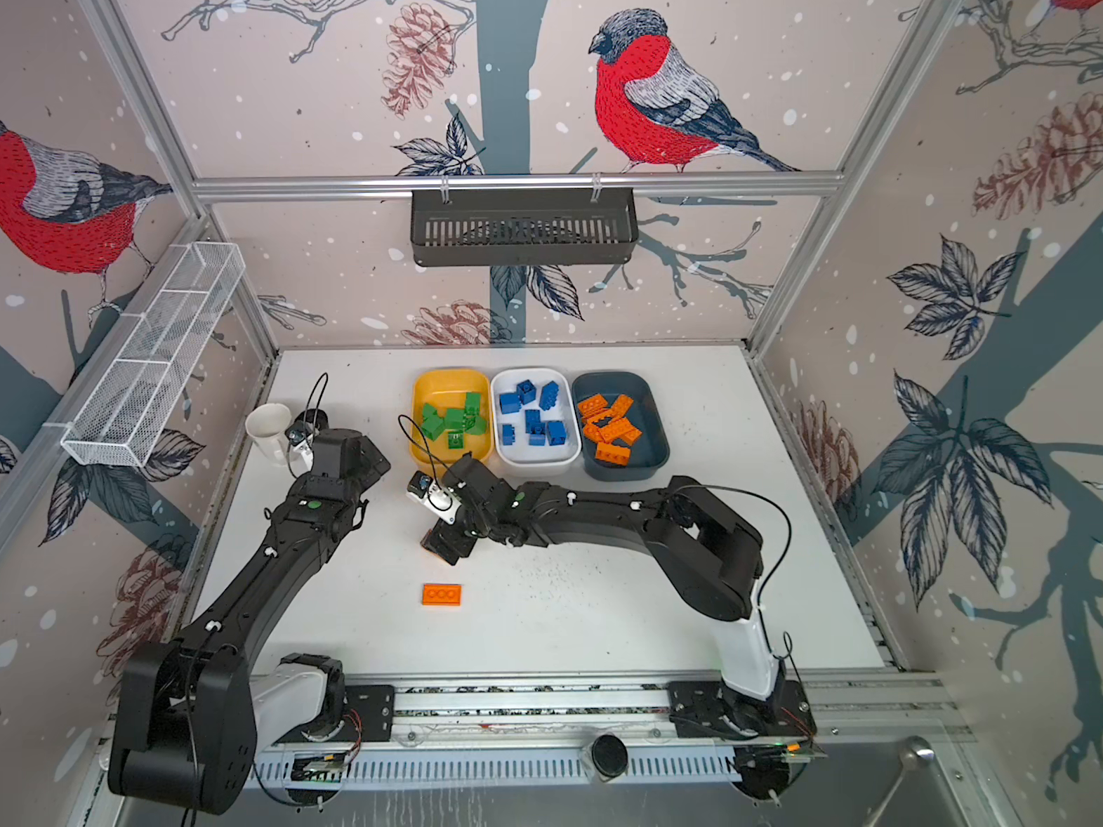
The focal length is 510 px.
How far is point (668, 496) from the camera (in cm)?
53.9
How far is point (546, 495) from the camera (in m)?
0.67
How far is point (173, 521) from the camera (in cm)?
91.3
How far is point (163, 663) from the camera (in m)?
0.41
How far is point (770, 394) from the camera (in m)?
1.20
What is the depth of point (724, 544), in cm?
53.0
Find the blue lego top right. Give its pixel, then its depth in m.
(557, 432), 1.052 m
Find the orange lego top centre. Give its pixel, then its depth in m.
(616, 454), 1.017 m
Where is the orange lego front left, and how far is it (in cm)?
(434, 593), 85.4 cm
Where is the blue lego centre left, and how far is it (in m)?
(510, 402), 1.117 m
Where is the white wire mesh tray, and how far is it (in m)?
(194, 283), 0.915 m
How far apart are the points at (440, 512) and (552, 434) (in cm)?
35.0
